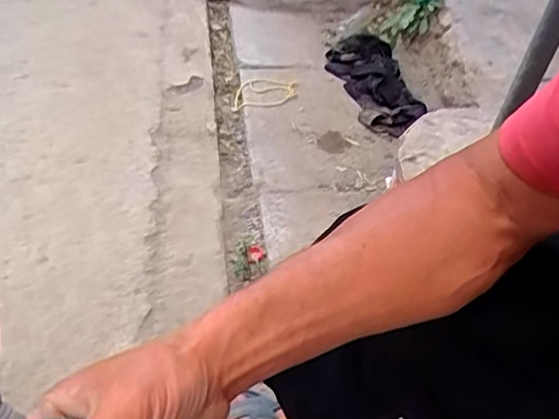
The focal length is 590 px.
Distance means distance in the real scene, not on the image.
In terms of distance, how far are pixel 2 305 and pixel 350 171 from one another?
0.835m

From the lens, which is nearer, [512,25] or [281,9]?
[512,25]

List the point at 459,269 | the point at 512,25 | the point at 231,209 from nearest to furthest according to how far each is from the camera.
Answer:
the point at 459,269, the point at 231,209, the point at 512,25

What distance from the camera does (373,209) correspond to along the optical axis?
0.408 metres

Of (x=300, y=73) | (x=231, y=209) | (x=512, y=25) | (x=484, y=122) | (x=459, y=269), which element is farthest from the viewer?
(x=300, y=73)

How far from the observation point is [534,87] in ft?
2.502

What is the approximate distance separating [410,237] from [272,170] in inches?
42.86

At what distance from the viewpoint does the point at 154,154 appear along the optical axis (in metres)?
1.475

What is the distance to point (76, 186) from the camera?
1.341m

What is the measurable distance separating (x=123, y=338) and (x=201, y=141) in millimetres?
655

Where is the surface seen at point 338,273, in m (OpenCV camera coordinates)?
(0.038, 0.041, 0.378)

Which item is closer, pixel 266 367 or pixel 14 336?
pixel 266 367

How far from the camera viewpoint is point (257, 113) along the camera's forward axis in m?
1.650

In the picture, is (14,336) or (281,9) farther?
(281,9)

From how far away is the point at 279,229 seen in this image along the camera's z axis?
129.5 centimetres

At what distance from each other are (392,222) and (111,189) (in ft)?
3.432

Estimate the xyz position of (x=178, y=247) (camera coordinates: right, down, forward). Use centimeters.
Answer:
(-21.1, 7.9, 124.1)

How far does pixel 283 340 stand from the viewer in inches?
14.28

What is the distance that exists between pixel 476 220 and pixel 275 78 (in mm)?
1516

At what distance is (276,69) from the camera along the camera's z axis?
6.229 ft

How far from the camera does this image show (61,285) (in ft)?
3.645

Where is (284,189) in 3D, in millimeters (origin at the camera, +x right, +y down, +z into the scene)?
(11, -46, 1415)

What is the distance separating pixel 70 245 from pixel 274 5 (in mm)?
1404
